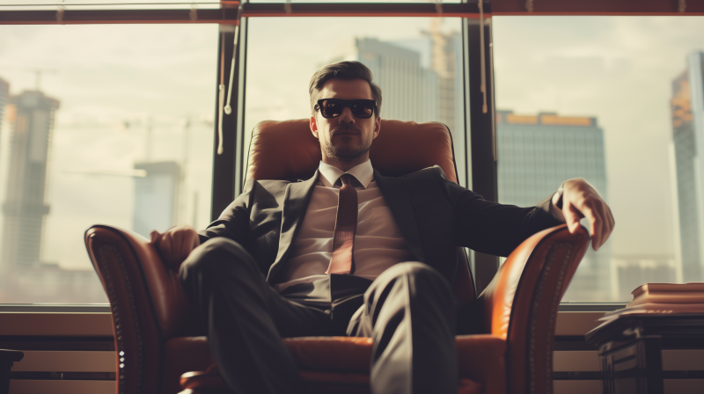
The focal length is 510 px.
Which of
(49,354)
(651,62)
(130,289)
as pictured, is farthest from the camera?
(651,62)

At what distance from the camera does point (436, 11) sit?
2.34 metres

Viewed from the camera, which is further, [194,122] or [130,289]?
[194,122]

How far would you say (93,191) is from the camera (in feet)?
7.61

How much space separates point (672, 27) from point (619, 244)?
1.07m

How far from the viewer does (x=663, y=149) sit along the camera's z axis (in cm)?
229

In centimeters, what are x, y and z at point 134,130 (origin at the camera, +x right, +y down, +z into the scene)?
(-101, -31, 236)

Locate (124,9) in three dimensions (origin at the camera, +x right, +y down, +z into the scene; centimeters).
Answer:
(-105, -87, 236)

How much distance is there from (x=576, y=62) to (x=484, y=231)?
1.31m

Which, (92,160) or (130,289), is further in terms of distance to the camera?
(92,160)

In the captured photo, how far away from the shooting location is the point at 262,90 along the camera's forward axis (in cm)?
239

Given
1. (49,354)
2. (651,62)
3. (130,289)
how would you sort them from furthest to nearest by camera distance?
1. (651,62)
2. (49,354)
3. (130,289)

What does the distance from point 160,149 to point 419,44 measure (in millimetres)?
1315

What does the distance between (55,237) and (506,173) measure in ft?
6.72

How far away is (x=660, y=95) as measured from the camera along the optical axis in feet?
7.61

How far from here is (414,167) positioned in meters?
1.84

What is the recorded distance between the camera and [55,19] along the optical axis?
7.66ft

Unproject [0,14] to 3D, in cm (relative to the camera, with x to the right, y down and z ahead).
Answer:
(-161, -84, 234)

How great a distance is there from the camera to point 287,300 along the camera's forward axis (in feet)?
3.93

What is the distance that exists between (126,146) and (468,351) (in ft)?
6.26

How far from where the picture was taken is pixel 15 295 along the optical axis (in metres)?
2.24

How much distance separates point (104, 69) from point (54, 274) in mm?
973

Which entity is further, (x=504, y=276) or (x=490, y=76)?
(x=490, y=76)
